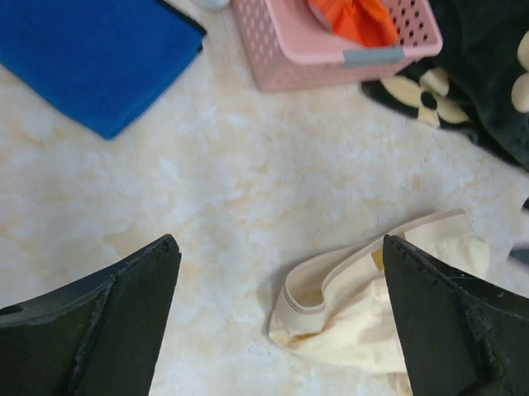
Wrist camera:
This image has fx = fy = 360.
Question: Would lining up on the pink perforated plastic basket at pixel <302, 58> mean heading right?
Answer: yes

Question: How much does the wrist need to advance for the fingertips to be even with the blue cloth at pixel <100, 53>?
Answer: 22.2 cm

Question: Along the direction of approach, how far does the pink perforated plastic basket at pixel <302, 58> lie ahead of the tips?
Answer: 22.1 cm

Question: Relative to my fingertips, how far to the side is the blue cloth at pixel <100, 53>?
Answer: 16.2 cm left

